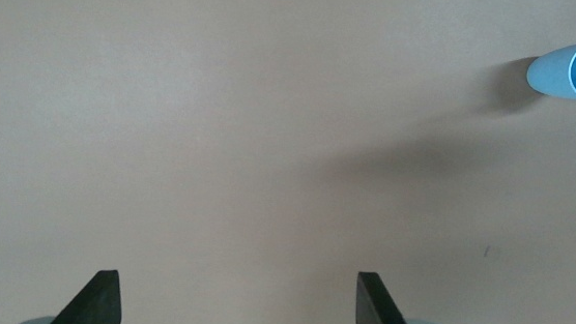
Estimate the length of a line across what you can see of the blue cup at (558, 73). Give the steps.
Real span ≈ 6.4 cm
Edge pixels: (558, 50), (558, 97)
Span in the image = 97 - 50 = 47 px
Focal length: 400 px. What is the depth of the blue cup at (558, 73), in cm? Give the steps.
Distance = focal length × real span / span in the image = 400 × 6.4 / 47 = 54.5 cm
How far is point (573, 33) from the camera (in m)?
0.593
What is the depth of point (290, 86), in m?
0.609
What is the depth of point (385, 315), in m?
0.119
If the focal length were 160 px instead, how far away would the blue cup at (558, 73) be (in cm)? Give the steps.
Distance = focal length × real span / span in the image = 160 × 6.4 / 47 = 21.8 cm
